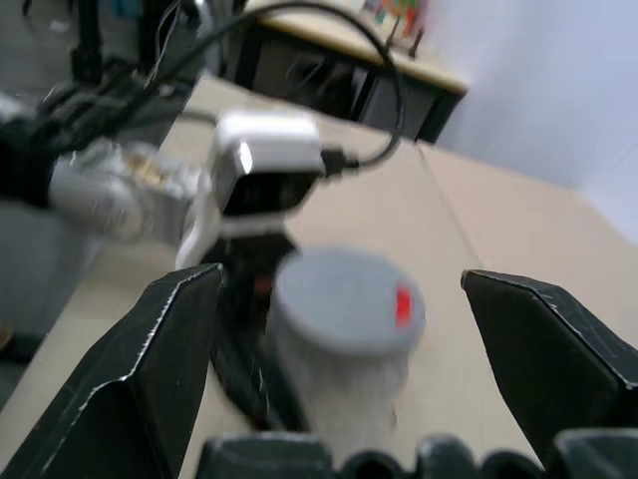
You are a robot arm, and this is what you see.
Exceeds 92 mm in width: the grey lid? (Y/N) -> N
